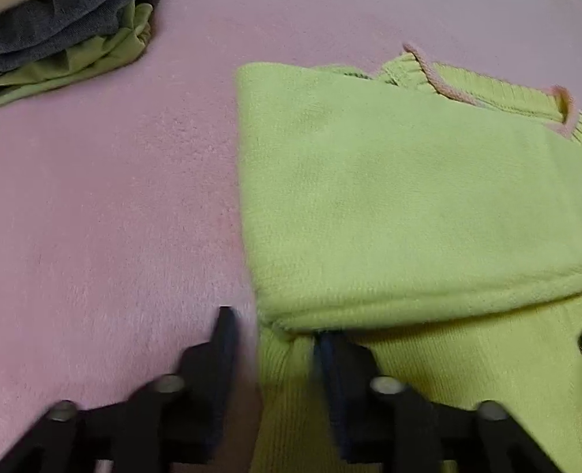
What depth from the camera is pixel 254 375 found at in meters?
0.11

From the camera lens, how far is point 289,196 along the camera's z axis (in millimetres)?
119

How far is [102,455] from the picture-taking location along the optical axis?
0.210 ft

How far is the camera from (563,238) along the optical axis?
12.0 cm

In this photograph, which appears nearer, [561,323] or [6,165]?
[561,323]

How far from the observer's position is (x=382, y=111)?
0.14 meters

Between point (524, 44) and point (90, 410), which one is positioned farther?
point (524, 44)

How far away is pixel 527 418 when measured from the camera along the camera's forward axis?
3.81 inches

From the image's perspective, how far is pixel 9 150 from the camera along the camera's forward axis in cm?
14.0

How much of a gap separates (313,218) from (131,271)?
0.07 m

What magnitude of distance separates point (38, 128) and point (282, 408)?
178 mm

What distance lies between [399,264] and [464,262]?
0.03 meters

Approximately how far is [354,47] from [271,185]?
0.403 feet

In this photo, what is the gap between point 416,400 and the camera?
0.241 feet

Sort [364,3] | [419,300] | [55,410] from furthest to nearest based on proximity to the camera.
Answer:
1. [364,3]
2. [419,300]
3. [55,410]

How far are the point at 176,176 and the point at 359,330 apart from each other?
92 mm

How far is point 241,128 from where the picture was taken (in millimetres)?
137

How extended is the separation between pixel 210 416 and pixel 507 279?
10.5 cm

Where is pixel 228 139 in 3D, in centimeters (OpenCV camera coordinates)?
(-2.7, -4.2, 14.7)

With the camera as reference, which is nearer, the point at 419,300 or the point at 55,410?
the point at 55,410

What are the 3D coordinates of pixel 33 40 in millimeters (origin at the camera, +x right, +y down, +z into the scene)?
(-133, -103, 127)

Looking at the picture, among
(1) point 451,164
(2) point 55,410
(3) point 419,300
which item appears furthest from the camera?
(1) point 451,164

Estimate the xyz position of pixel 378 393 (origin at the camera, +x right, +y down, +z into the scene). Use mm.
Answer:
(21, 37, 76)
